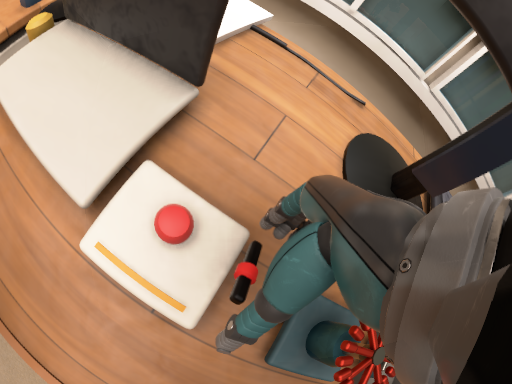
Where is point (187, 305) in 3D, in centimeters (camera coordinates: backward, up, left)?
(-18.7, -11.2, 6.7)

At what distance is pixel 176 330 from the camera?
19.7cm

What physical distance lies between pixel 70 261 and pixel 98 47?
0.33 m

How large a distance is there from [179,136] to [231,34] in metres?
0.30

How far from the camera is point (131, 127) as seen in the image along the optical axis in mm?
222

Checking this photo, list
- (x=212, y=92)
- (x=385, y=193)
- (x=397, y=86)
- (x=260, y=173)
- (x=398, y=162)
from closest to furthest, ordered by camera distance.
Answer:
(x=260, y=173) < (x=212, y=92) < (x=385, y=193) < (x=398, y=162) < (x=397, y=86)

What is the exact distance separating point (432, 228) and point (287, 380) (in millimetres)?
294

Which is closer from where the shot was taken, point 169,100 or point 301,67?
point 169,100

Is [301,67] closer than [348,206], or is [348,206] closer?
[348,206]

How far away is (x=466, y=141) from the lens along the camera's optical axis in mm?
209

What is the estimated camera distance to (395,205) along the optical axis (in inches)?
2.56

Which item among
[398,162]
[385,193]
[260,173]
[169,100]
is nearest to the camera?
[169,100]

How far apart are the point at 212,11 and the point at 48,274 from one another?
1.129 feet

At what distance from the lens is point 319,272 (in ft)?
0.27

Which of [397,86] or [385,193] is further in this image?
[397,86]

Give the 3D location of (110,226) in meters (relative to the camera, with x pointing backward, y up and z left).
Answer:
(-0.185, -0.035, 0.148)

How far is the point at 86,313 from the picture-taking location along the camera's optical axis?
0.537 ft

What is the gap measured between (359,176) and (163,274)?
34.5 cm

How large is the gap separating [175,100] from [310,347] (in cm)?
35.2

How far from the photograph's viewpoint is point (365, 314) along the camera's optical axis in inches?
2.16

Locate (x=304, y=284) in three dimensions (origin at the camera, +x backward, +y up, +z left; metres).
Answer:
(-0.084, -0.039, -0.020)

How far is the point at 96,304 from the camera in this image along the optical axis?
173mm

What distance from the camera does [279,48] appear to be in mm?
455
